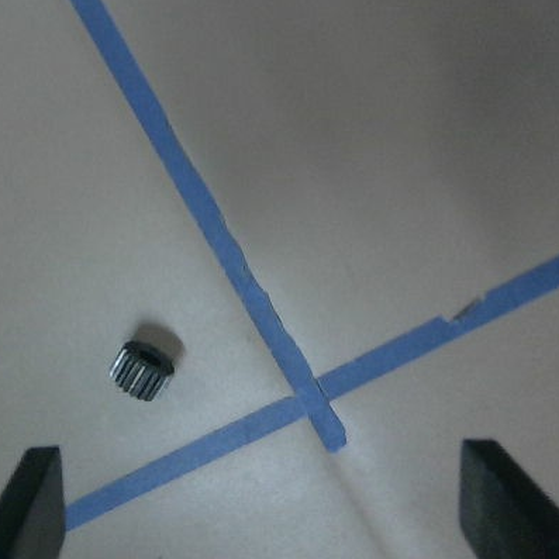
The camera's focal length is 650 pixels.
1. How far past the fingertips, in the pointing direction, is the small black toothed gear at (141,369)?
8.6 centimetres
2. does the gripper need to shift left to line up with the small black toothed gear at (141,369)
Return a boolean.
true
